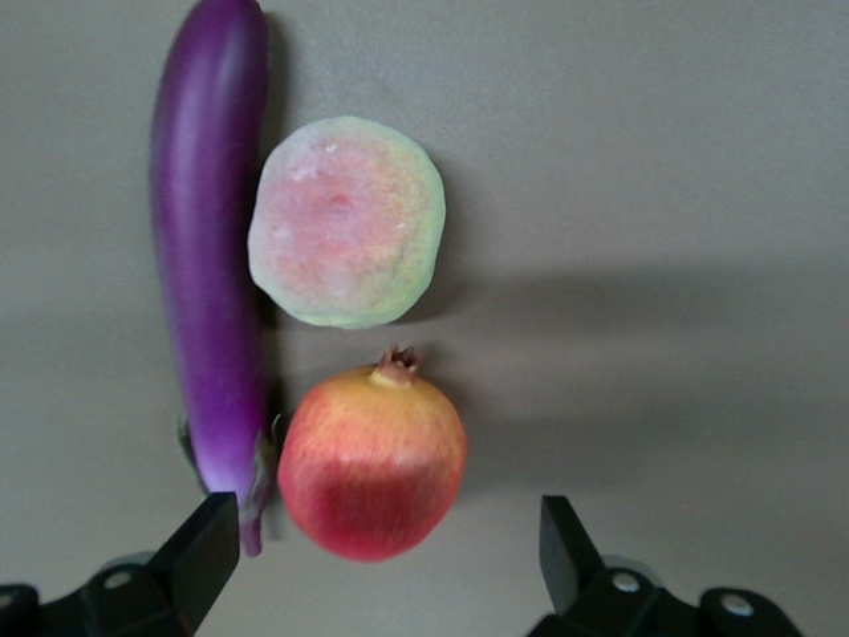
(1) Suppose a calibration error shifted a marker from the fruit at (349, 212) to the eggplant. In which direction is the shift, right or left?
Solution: left
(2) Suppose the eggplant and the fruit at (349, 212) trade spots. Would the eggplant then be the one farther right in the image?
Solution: yes
